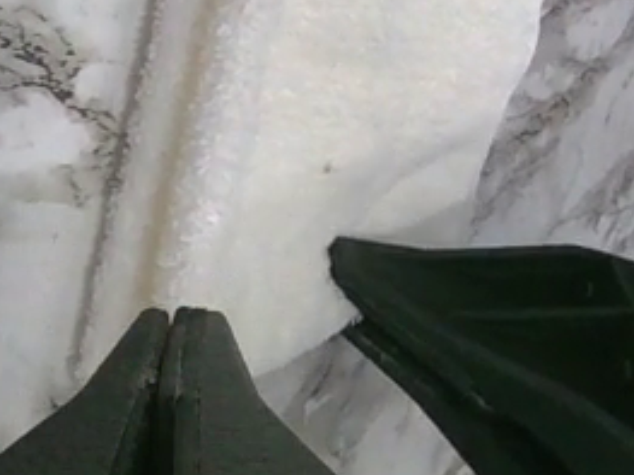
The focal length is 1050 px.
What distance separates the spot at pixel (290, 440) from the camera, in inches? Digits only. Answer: 3.8
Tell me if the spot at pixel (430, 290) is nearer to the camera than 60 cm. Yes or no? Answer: yes
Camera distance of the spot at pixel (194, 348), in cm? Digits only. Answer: 12.4
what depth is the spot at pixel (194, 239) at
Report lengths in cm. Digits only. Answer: 21.7
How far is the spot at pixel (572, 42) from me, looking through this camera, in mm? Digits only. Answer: 410
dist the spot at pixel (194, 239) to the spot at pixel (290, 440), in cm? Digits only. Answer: 12.4
